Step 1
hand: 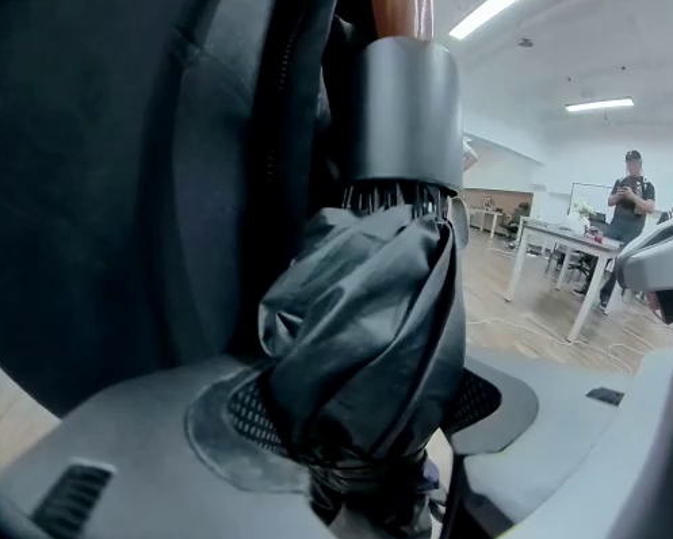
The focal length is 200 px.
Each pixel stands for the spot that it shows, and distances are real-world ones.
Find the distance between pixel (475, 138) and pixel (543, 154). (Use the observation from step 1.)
Straight line: 2.19 m.
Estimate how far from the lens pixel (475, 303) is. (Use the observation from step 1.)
It's 1.67 m away.
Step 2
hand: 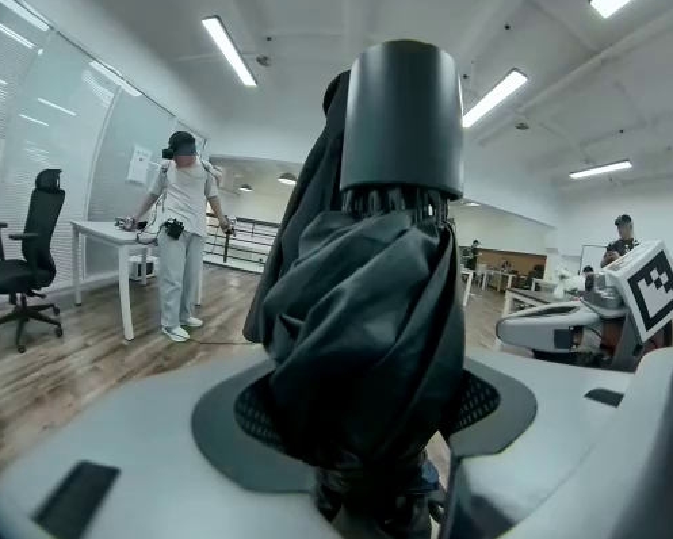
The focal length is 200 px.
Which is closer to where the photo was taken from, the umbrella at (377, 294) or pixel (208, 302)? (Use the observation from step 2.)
The umbrella at (377, 294) is closer.
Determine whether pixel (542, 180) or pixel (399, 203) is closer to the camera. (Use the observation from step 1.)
Pixel (399, 203), I think.
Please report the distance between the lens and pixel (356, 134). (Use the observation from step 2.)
It's 0.09 m away.
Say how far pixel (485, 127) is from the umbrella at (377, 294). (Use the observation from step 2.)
Approximately 4.45 m.
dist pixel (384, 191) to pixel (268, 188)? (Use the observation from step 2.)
Straight line: 4.98 m.
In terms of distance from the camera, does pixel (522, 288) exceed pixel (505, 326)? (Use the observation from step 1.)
Yes
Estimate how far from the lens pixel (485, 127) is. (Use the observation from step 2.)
Around 2.59 m.
